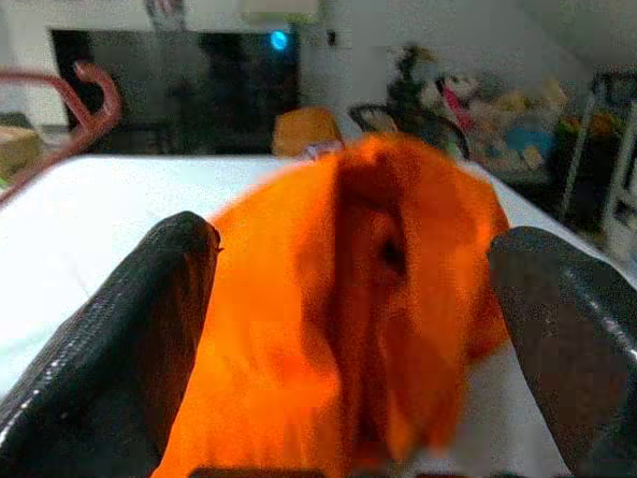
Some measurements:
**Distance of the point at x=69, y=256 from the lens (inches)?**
16.3 in

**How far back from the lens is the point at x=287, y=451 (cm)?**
13.7 cm

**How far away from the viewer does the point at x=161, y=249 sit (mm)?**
78 mm

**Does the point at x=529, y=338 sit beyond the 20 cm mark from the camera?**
no

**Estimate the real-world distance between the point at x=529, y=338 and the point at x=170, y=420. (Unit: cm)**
6.9 cm

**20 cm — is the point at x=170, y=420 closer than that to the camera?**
yes

